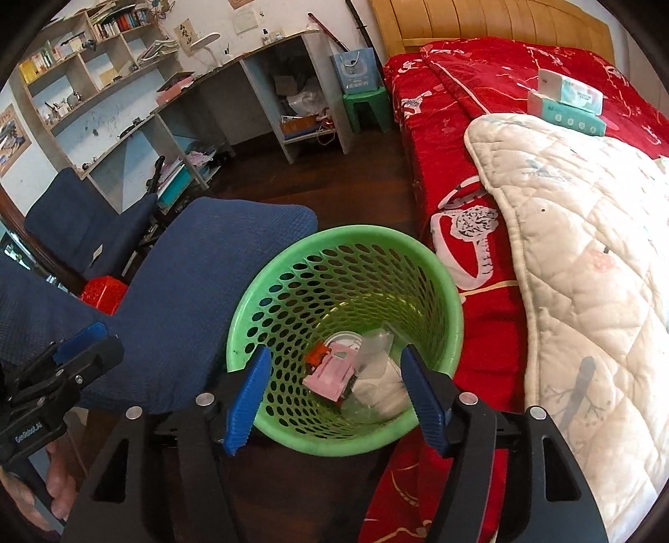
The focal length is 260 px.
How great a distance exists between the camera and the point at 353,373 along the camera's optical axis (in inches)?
15.91

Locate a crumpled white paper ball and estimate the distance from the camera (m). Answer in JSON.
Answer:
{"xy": [383, 386], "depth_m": 0.368}

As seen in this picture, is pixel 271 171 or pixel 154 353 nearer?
pixel 154 353

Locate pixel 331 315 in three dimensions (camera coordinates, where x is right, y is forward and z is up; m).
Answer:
(-0.003, 0.455, -0.055)

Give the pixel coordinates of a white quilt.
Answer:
(586, 251)

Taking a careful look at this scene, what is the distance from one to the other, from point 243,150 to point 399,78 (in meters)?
1.504

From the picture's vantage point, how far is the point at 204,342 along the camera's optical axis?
0.318m

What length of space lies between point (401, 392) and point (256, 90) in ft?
4.800

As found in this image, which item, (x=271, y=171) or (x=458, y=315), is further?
(x=271, y=171)

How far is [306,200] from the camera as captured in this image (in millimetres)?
1185

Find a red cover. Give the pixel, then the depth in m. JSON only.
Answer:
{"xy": [439, 138], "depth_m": 0.400}

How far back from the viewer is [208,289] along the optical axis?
36.5cm

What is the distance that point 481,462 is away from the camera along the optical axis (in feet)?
0.146

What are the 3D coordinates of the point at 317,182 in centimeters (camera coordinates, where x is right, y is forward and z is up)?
(-8.4, 124.1, 52.3)

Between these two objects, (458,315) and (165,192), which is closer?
(458,315)

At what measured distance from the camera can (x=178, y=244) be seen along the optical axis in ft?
1.557

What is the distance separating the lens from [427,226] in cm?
33.7

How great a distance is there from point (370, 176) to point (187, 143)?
1.576 meters

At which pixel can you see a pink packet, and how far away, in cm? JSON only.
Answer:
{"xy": [333, 374], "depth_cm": 38.0}

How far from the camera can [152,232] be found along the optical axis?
1.274 metres

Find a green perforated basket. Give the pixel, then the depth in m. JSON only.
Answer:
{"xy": [347, 234], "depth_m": 0.324}

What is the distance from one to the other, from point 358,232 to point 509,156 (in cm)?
22.0
